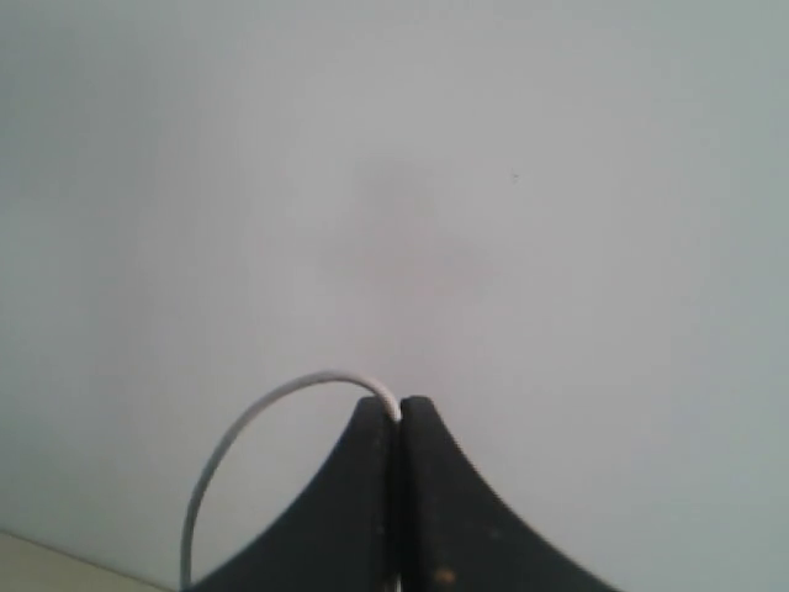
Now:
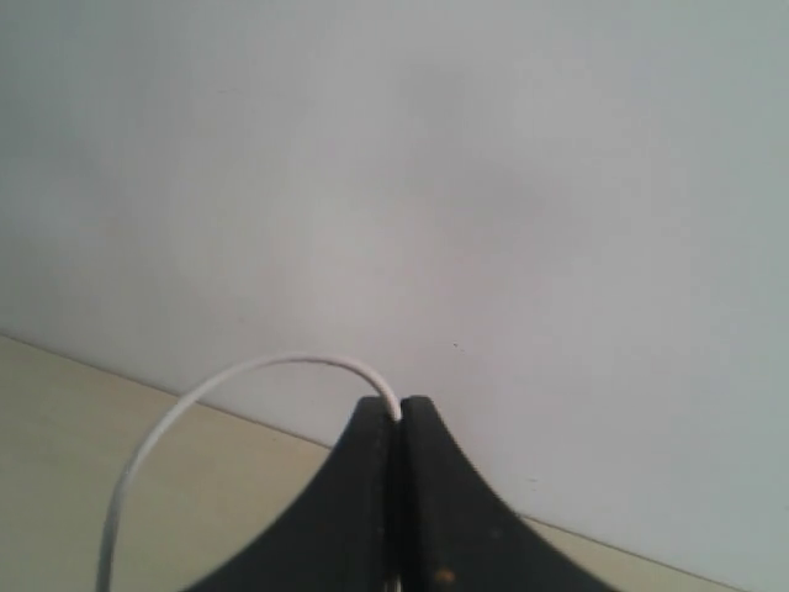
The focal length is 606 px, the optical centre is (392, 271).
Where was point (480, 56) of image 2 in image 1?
[418, 302]
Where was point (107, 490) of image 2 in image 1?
out of view
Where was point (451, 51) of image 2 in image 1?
[395, 296]
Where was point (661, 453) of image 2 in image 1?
out of view
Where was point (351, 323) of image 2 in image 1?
hidden
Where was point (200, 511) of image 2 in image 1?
out of view
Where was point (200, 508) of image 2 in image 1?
out of view
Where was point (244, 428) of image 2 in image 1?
out of view
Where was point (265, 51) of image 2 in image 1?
[238, 286]
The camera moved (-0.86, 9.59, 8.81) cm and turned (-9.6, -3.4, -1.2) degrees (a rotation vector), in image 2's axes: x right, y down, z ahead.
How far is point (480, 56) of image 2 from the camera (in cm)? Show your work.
Same point in image 1: (418, 302)
Lens distortion: small
With the camera's turn undone = (418, 302) rotated by (9.6, 3.4, 1.2) degrees = (455, 201)
Parallax in y = 201 − 56 = 145 px
Pixels from centre = 201 − 271 = -70 px
Depth = (focal length × move down − pixels from centre × move ahead) / parallax = (606 × 9.59 − (-70) × 8.81) / 145 = (5811.54 − (-616.7)) / 145 = 6428.24 / 145 = 44.3 cm
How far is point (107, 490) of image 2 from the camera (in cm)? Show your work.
Same point in image 1: out of view, so can't triangulate
Estimated depth ≈ 58.3 cm
